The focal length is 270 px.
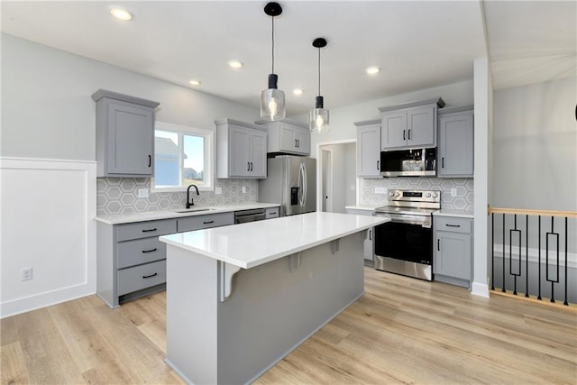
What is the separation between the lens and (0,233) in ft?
8.37

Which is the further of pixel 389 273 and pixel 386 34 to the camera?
pixel 389 273

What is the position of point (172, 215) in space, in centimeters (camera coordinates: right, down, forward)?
(-133, 27, 314)

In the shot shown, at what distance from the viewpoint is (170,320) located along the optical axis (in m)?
1.87

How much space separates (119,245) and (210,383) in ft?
5.98

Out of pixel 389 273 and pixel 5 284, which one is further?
pixel 389 273

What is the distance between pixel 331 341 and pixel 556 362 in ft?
5.19

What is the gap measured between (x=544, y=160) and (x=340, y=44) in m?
3.41

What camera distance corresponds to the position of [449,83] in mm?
3848

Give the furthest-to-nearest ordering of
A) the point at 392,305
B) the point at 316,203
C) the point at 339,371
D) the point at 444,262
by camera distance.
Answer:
the point at 316,203 > the point at 444,262 > the point at 392,305 > the point at 339,371

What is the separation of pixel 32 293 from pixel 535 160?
6322 mm

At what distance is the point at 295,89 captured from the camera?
4.08 meters

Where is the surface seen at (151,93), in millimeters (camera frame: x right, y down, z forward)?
(-1808, -1304, 3598)

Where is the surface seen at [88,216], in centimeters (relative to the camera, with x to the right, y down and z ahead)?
(-224, 27, 307)

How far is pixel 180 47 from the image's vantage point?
2816mm

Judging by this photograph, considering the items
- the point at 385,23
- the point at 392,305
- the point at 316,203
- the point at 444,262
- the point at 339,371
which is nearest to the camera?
the point at 339,371

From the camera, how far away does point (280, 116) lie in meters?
2.08

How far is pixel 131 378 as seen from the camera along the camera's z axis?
5.81 ft

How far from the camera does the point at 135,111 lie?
3.18 metres

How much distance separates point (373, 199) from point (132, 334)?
12.3 feet

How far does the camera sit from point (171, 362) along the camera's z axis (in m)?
1.88

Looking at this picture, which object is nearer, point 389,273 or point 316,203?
point 389,273

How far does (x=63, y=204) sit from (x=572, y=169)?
6227mm
